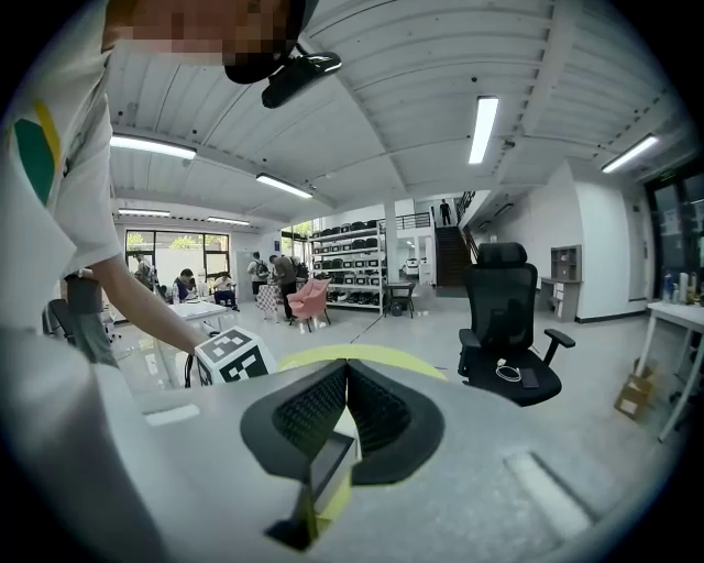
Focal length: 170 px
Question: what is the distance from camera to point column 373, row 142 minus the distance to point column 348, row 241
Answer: roughly -2.08 metres

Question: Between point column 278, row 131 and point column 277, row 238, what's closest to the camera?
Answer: point column 278, row 131

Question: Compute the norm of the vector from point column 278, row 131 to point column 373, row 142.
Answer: roughly 1.30 metres

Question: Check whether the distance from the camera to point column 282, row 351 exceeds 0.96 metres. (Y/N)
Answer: Y

